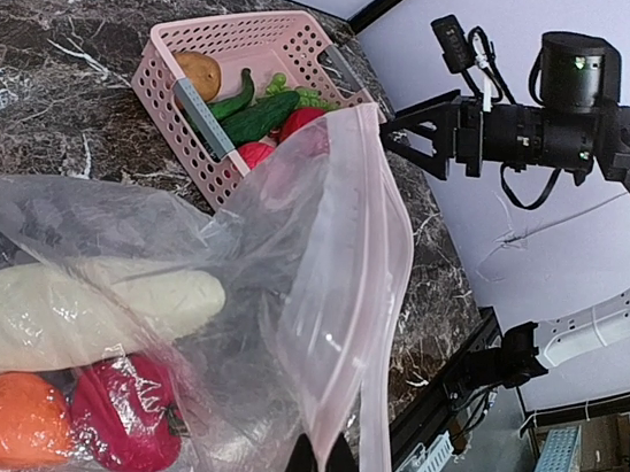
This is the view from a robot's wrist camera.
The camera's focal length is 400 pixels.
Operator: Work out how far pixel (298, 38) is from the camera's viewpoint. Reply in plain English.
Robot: Looking through the camera, pixel (298, 38) is about 529 mm away.
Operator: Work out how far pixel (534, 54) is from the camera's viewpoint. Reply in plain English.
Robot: Looking through the camera, pixel (534, 54) is about 633 mm away.
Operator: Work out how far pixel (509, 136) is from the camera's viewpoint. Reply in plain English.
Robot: Looking through the camera, pixel (509, 136) is about 312 mm away.
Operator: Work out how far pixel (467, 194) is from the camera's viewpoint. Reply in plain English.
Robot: Looking through the camera, pixel (467, 194) is about 782 mm away.
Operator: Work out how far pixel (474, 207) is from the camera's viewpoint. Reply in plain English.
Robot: Looking through the camera, pixel (474, 207) is about 779 mm away.
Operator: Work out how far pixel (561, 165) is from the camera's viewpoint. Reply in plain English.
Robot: Looking through the camera, pixel (561, 165) is about 307 mm away.
